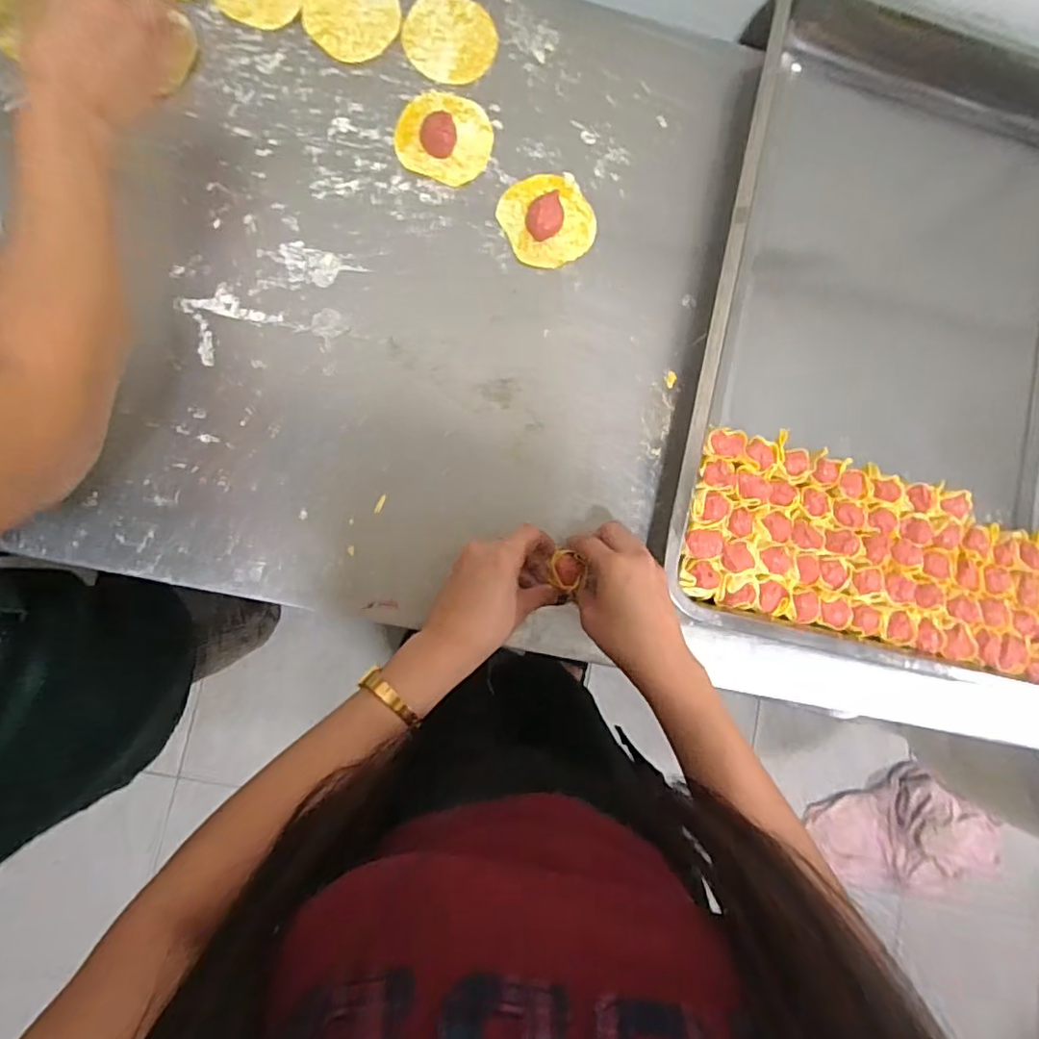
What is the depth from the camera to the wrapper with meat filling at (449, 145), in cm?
52.1
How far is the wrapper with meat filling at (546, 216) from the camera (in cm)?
52.6
